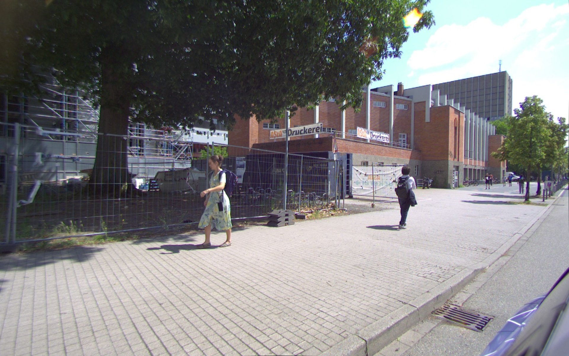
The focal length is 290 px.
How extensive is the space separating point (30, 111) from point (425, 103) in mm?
37033

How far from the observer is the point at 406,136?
3526 cm

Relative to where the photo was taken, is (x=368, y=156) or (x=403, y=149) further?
(x=403, y=149)

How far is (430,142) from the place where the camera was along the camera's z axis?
34.0 m

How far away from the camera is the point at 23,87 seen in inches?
559

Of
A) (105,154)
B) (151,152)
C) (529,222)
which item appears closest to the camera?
(529,222)

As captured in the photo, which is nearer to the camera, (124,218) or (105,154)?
(124,218)

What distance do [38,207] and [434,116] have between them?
3592cm

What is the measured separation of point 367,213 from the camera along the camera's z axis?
10.8 m

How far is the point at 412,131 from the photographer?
35.2m

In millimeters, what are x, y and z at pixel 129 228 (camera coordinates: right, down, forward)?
(-3509, 1195, 6802)

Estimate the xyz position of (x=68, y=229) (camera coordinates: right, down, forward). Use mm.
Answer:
(-4237, 1049, 5886)

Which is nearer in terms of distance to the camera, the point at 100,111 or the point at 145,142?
the point at 100,111

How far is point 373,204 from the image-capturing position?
13.7m

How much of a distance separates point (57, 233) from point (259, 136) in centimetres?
2358

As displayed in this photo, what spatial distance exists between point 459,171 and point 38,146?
134ft

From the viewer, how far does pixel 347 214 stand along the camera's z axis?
10434 mm

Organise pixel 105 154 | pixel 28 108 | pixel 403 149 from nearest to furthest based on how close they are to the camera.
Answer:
pixel 105 154
pixel 28 108
pixel 403 149

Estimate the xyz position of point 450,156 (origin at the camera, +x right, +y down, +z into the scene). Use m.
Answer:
(18.87, -1.89, 32.59)

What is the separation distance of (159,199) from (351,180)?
1084 cm

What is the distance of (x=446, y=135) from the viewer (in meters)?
32.8

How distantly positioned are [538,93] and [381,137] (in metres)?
12.2

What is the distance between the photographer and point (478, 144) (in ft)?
166
